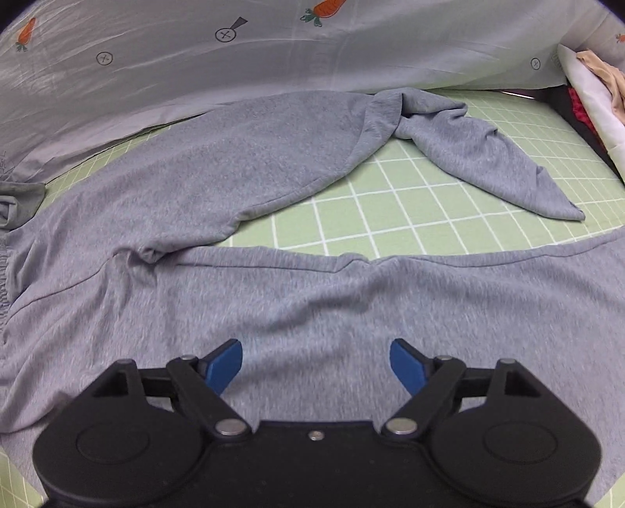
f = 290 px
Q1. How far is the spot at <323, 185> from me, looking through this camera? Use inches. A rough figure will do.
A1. 11 in

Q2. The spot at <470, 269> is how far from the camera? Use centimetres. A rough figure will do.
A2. 21 cm

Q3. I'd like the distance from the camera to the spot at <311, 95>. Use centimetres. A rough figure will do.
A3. 39 cm

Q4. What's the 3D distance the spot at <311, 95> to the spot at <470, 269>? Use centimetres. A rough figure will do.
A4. 35 cm

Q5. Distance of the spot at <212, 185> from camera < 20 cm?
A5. No

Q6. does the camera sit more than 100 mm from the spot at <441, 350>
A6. Yes

